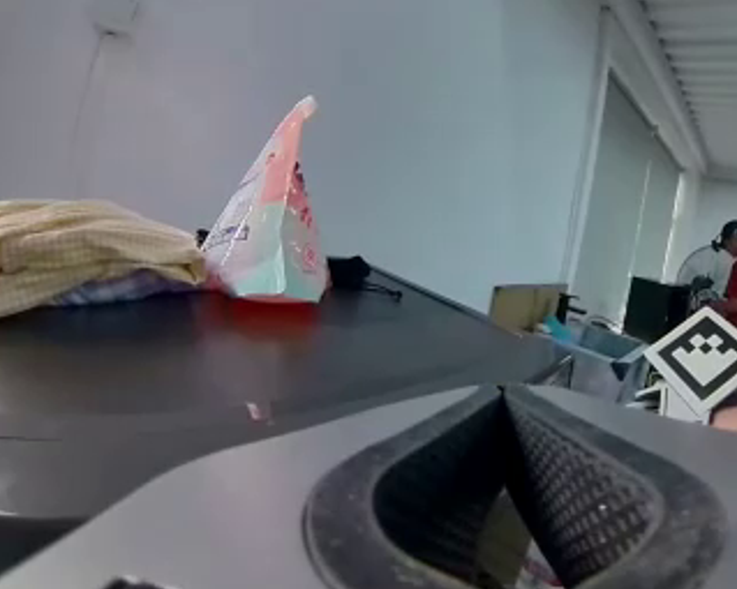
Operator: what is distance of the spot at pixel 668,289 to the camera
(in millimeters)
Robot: 1833 millimeters
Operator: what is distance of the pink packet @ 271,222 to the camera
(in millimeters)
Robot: 369 millimeters
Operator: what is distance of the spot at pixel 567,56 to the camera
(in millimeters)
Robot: 1229 millimeters
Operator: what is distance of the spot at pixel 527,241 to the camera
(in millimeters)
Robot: 1430 millimeters
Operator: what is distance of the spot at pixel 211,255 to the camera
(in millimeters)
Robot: 386 millimeters
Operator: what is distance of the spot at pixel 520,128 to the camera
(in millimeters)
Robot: 1208 millimeters
